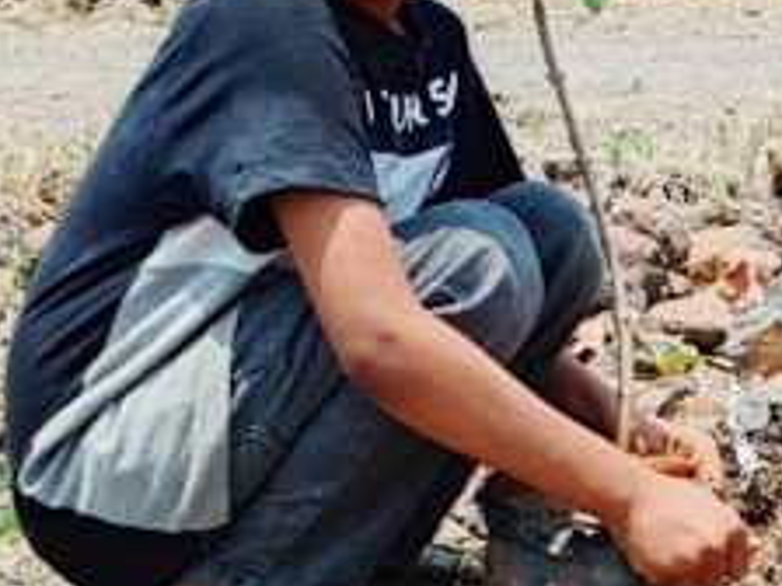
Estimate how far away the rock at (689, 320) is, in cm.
327.9
